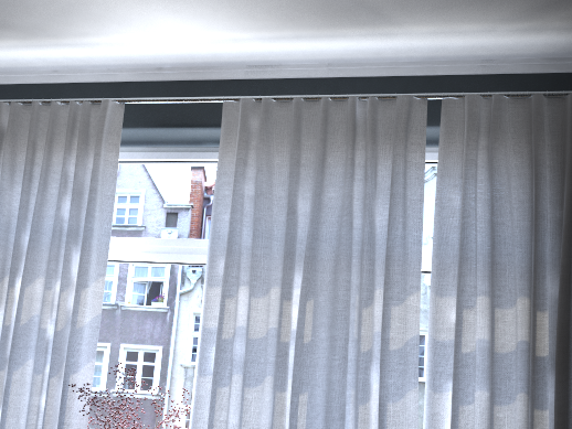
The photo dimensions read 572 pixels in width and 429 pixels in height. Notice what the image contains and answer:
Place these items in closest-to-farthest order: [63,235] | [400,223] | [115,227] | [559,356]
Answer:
[559,356] → [400,223] → [63,235] → [115,227]

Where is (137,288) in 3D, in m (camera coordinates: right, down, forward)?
(-0.67, 0.33, 4.39)

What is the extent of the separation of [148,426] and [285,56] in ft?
5.46

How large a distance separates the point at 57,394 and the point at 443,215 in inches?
66.4

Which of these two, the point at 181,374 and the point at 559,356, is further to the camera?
the point at 181,374

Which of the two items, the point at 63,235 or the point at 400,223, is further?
the point at 63,235

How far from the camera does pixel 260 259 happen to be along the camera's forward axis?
3857 millimetres

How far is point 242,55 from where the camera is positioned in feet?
13.8

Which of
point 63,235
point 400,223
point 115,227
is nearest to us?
point 400,223

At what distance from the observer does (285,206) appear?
3945 millimetres

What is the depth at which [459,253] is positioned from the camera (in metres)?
3.72

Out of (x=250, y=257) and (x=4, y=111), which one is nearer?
(x=250, y=257)

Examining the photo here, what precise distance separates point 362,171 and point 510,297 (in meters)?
0.75

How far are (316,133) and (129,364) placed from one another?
1.32m

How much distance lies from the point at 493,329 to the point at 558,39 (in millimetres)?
1161

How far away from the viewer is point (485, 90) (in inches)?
161

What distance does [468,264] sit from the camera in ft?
12.1

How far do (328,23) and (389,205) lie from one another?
75 cm

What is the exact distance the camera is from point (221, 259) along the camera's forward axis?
12.9 feet

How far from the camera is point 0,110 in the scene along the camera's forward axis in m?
4.27

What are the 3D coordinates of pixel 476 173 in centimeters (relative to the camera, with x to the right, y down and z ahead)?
(72, -15, 381)

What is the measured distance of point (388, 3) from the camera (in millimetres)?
3687

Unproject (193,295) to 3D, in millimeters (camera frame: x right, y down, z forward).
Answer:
(-410, 358, 4325)
